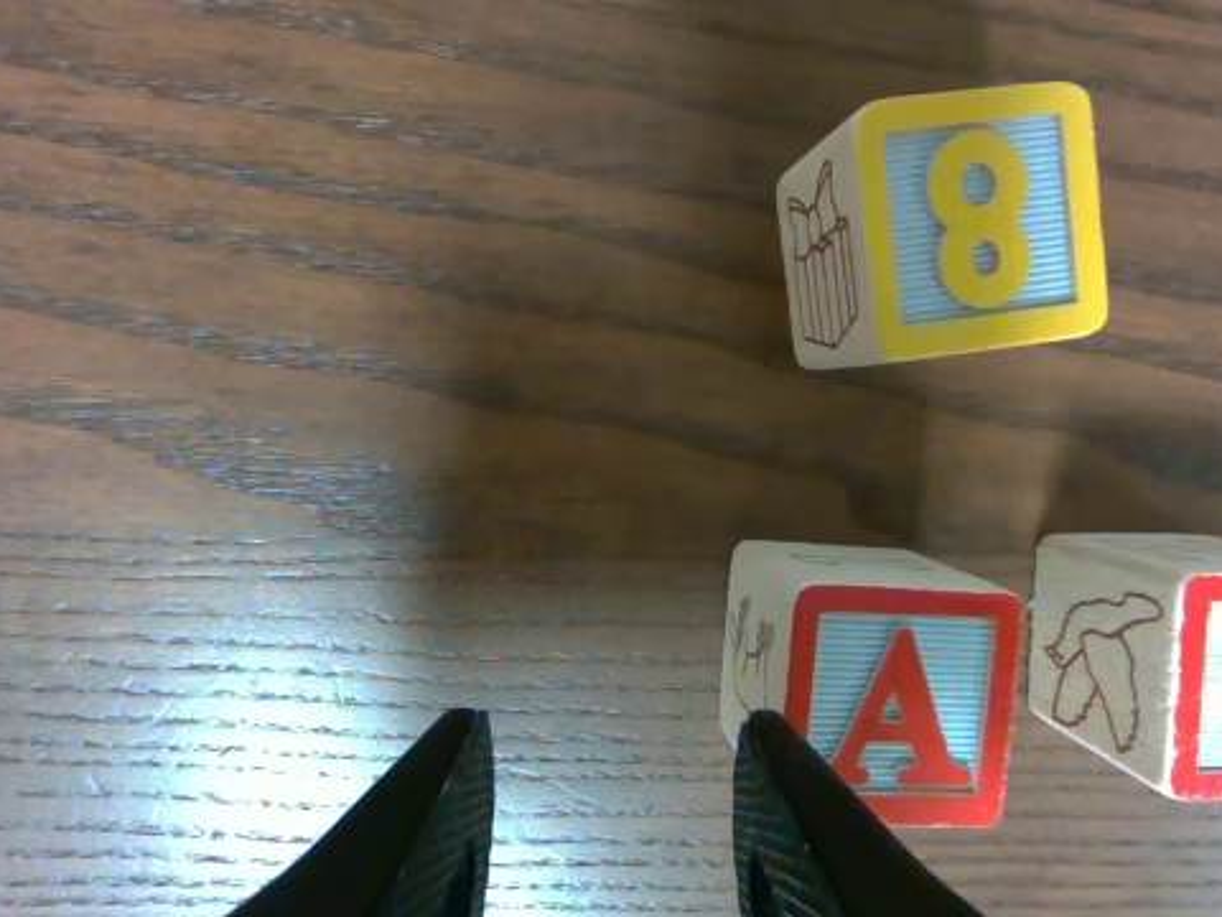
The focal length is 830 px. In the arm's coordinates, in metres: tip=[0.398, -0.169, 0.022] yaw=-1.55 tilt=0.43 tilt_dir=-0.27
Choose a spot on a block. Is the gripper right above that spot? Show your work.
Block: at (1207, 638)
Going straight down, the gripper lands at: (574, 672)
Gap right in the image ≈ 0.077 m
Gap up in the image ≈ 0.012 m
Image right, in the arm's axes = (cos(yaw), sin(yaw)) = (cos(-1.55), sin(-1.55)) = (0.021, -1.000)
Image up, in the arm's axes = (-sin(yaw), cos(yaw)) = (1.000, 0.021)
Move = gap right × image right + gap up × image up = 0.077 × (0.021, -1.000) + 0.012 × (1.000, 0.021) = (0.014, -0.077) m
Goal = tip + move = (0.398, -0.169) + (0.014, -0.077) = (0.412, -0.246) m
Length of the move = √(0.014² + (-0.077)²) = 0.078 m
Lined up (within 0.02 m)? 0.078 ≥ 0.02, so no
